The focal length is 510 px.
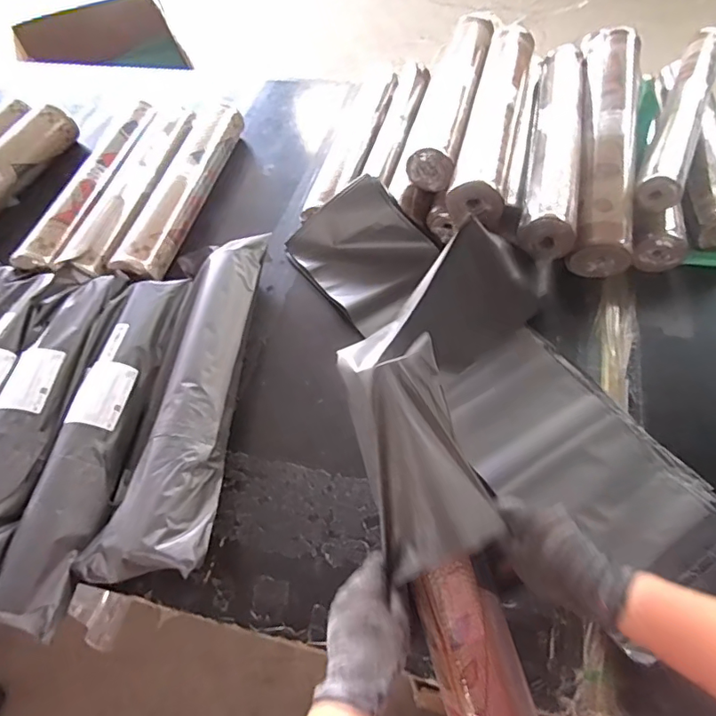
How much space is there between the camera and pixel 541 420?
0.71 metres

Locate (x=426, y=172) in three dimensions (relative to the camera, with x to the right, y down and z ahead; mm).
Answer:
(119, -316, 875)

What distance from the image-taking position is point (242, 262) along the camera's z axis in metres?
0.86

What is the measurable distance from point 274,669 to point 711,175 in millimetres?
1464

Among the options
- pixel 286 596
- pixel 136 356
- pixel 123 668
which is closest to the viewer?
pixel 286 596

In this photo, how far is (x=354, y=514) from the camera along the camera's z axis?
0.67m

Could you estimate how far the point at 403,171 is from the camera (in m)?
0.95

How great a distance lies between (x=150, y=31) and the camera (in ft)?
7.45

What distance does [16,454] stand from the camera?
69.8cm

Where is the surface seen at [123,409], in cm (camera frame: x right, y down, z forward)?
(-33.3, 7.5, 73.9)

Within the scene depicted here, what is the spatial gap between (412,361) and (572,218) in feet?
1.42

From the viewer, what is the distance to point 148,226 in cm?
92.0

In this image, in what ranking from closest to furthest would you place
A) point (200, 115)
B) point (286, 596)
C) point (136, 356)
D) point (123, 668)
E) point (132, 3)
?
point (286, 596)
point (136, 356)
point (200, 115)
point (123, 668)
point (132, 3)

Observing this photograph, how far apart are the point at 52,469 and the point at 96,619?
0.63 m

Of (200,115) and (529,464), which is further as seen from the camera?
(200,115)

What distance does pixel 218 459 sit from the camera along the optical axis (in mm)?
679

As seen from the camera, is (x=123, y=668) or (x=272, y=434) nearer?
(x=272, y=434)

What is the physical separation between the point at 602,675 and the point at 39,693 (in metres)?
1.57

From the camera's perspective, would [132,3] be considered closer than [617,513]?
No

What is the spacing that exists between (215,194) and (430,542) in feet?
3.03

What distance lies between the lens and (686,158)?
0.85 meters

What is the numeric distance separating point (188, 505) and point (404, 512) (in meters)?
0.29

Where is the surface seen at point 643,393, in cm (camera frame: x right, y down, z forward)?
(42.9, 5.5, 74.0)
